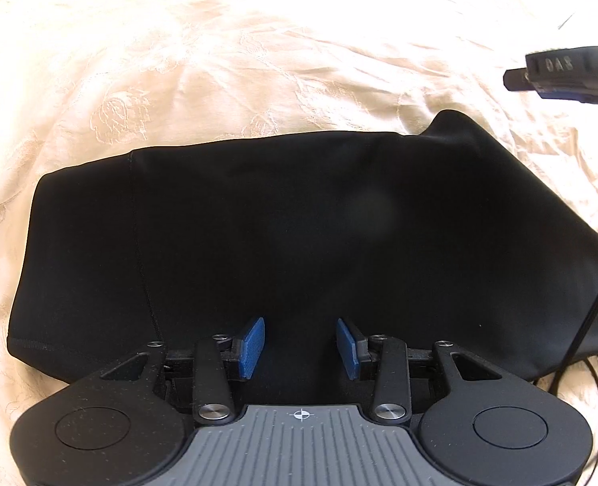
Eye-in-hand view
[request] Estimate how far from the lens the spot at pixel 255,102 is. Reply in plain English.
[reply] The spot at pixel 255,102 has a depth from the camera of 19.0cm.
[request] At what distance from the camera does the spot at pixel 280,48 appear? Reply in plain English.
[reply] From the viewpoint of this photo, the spot at pixel 280,48 is 21.7cm away.
[request] the spot at pixel 159,219 vs the spot at pixel 407,60, which is further away
Reply in plain English.
[reply] Measured from the camera, the farther of the spot at pixel 159,219 and the spot at pixel 407,60 is the spot at pixel 407,60.
[request] Between the spot at pixel 64,123 and the spot at pixel 255,102, what's the distance? Reply in plain English.
[reply] The spot at pixel 64,123 and the spot at pixel 255,102 sit about 17.2cm from each other.
[request] Let me know the depth of the spot at pixel 177,167. Reply in plain English.
[reply] The picture puts the spot at pixel 177,167 at a depth of 16.2cm.
[request] How far do you reckon the spot at pixel 177,167 is from the spot at pixel 407,60? Reply in plain English.
[reply] The segment joining the spot at pixel 177,167 and the spot at pixel 407,60 has a length of 24.4cm.
